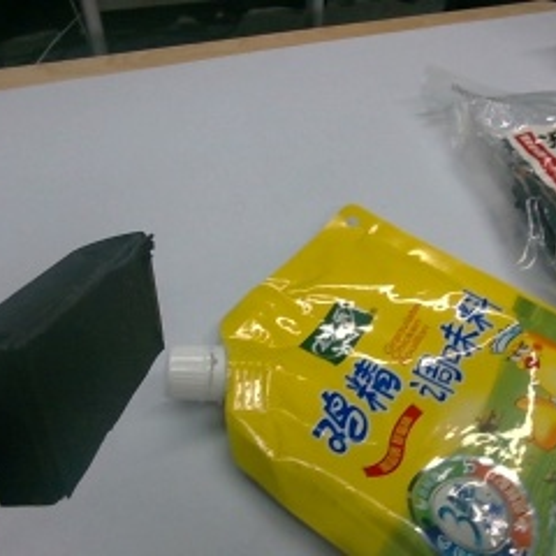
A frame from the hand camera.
1. For the white cap at [198, 362], is its width over 0.9 centimetres?
A: Yes
B: No
A
2. Tell me the distance from the camera to the yellow pouch at [441, 427].
A: 19 centimetres
B: 38 centimetres
C: 53 centimetres
D: 26 centimetres
A
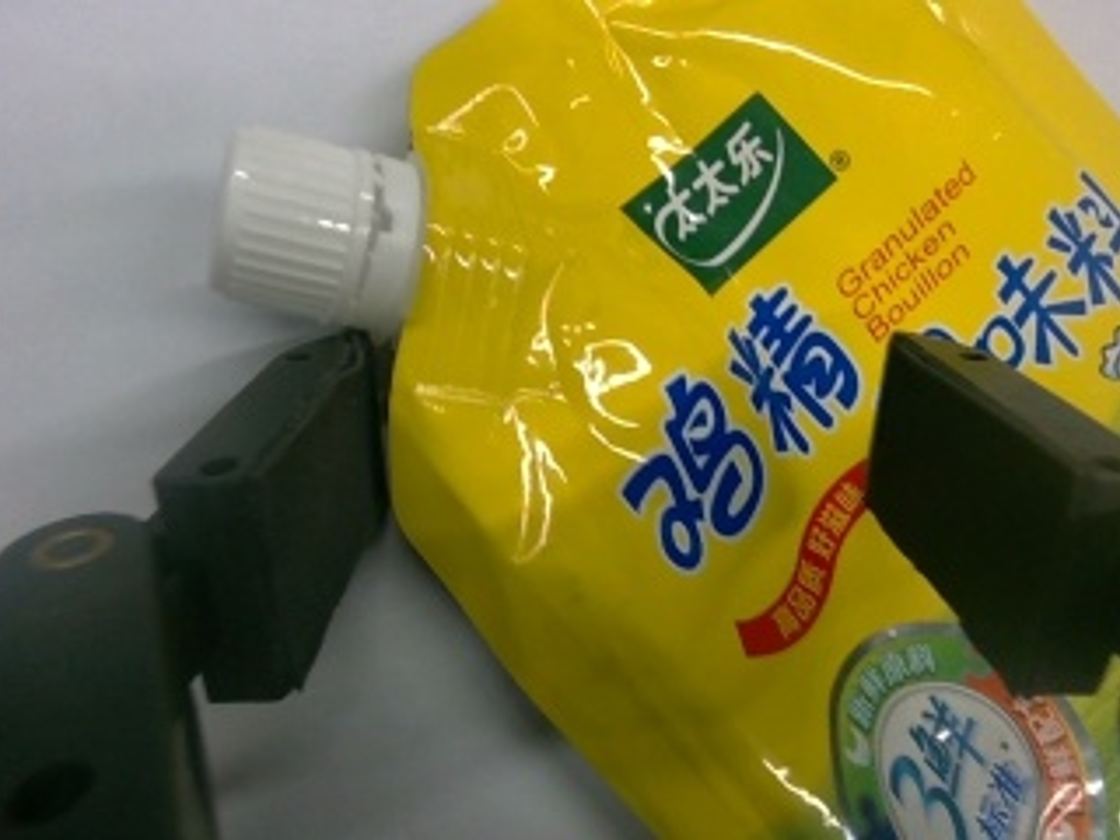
3. Tell me the distance from the camera to the yellow pouch at [747, 183].
A: 6 centimetres
B: 12 centimetres
B
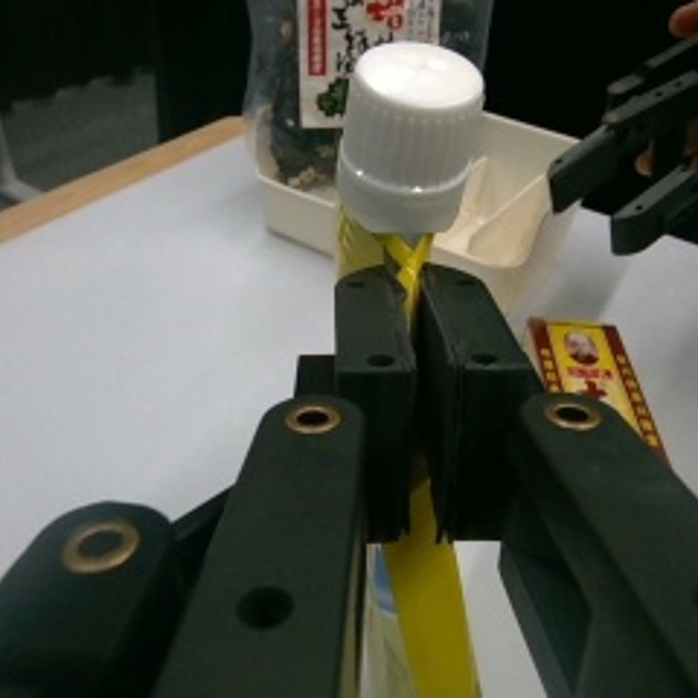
4. Tell me the distance from the camera to the white cap at [408, 143].
A: 63 centimetres
B: 19 centimetres
C: 34 centimetres
D: 10 centimetres
D
